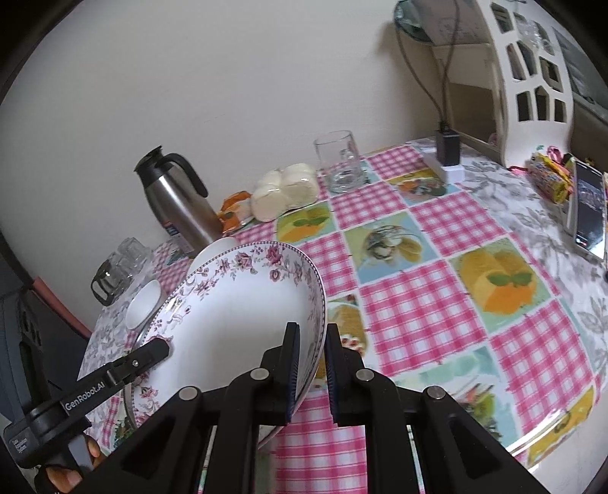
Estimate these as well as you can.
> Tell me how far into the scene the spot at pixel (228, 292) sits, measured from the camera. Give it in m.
0.208 m.
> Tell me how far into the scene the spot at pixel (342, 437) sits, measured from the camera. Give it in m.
0.181 m.
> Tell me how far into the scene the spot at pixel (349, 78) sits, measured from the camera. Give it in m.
0.451 m.
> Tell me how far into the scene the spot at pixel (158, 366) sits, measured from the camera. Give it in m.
0.166 m.
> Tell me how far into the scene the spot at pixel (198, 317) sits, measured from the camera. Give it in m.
0.203 m.
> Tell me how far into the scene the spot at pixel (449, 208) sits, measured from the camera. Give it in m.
0.326 m.
